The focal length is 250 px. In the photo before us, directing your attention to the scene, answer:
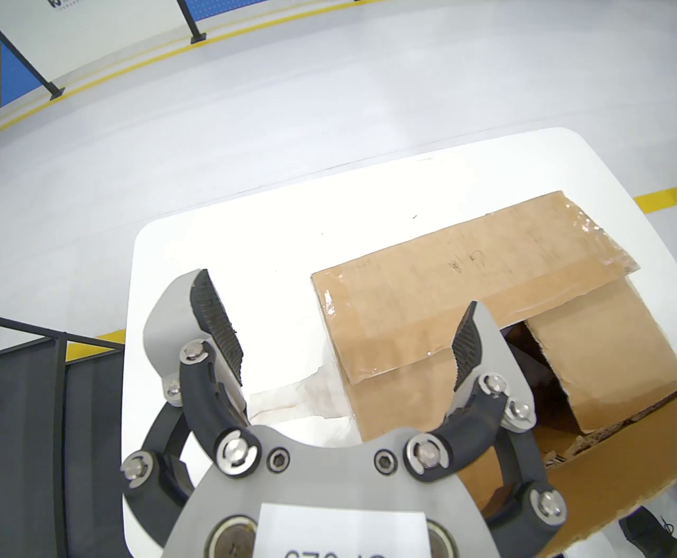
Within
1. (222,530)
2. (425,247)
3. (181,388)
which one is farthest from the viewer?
(425,247)

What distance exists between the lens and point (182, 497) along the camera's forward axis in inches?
2.42

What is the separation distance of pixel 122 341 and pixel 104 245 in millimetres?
585

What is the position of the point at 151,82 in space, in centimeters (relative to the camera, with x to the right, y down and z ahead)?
(-138.8, -157.3, 184.8)

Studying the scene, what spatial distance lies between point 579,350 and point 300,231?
421mm

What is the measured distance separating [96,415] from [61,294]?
2.350 feet

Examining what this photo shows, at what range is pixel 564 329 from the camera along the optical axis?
23.0cm

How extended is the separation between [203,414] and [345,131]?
164.5cm

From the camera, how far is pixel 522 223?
26.5 cm

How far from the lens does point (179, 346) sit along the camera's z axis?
8.4 centimetres

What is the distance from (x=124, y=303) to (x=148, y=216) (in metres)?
0.495

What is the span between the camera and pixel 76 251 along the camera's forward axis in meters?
1.311

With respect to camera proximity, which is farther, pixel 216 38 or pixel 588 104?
pixel 216 38

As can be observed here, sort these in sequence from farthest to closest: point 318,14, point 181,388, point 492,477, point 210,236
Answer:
point 318,14 → point 210,236 → point 492,477 → point 181,388

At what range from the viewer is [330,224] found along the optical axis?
484 millimetres

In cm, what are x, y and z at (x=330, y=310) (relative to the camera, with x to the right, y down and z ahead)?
(0.2, 2.6, 24.6)

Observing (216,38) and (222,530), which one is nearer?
(222,530)

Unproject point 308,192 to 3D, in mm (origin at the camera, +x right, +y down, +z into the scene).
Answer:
(-41, -186, 516)

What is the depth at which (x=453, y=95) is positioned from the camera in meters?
1.457

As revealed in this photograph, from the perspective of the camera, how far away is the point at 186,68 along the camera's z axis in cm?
185.4

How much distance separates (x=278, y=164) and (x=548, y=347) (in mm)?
1449

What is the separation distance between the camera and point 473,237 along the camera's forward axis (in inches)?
10.47

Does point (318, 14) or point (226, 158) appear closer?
point (226, 158)
